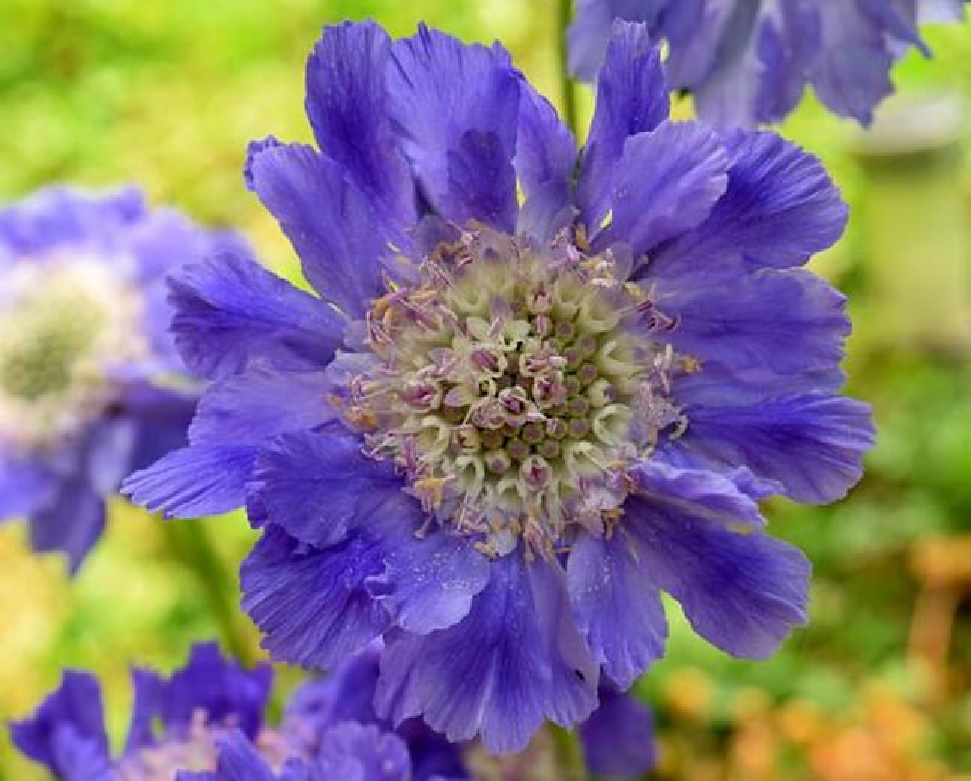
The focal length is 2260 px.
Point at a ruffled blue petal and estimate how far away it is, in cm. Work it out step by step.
Pixel: (496, 663)
Edge pixels: (379, 712), (574, 628)
Size in pixels = √((574 - 379)² + (712 - 628)²) = 212 px
Actual size ≈ 2.0 cm
Depth = focal length · actual size / size in pixels = 2260 · 2.0 / 212 = 21.3 cm
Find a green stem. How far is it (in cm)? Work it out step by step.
Pixel: (212, 583)
Edge pixels: (181, 521), (251, 664)
Size in pixels = √((251 - 181)² + (664 - 521)²) = 159 px
Actual size ≈ 2.3 cm
Depth = focal length · actual size / size in pixels = 2260 · 2.3 / 159 = 32.7 cm
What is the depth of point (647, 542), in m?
0.213
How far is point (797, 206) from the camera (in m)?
0.206
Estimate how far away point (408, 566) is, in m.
0.211
